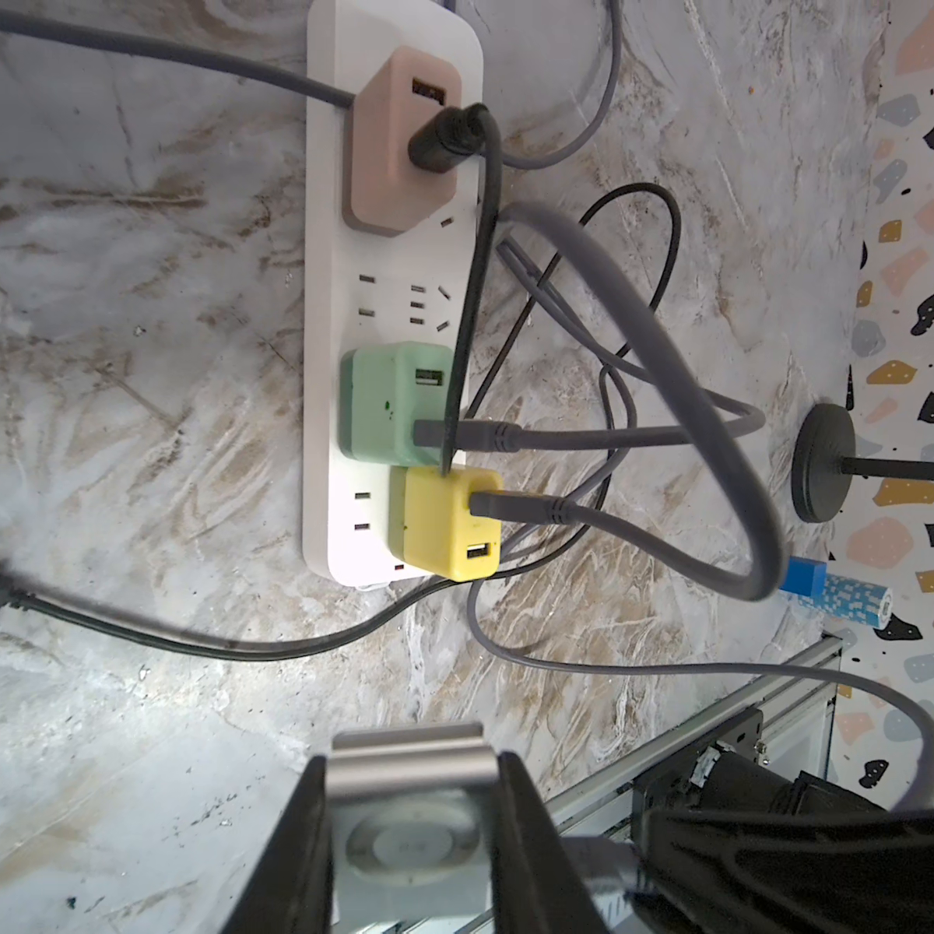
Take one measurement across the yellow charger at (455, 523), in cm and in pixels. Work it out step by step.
Physical size ≈ 4.1 cm
Endpoints: (401, 521), (500, 526)
Size in the image = √((500 − 401)² + (526 − 521)²) = 99 px
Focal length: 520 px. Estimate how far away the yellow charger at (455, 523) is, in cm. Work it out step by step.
Distance = focal length × physical size ÷ size in the image = 520 × 4.1 ÷ 99 = 21.5 cm
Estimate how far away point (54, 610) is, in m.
0.187
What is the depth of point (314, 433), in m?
0.224
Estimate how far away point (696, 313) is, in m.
0.401
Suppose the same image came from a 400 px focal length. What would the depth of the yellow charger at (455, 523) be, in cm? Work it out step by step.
Distance = focal length × physical size ÷ size in the image = 400 × 4.1 ÷ 99 = 16.6 cm
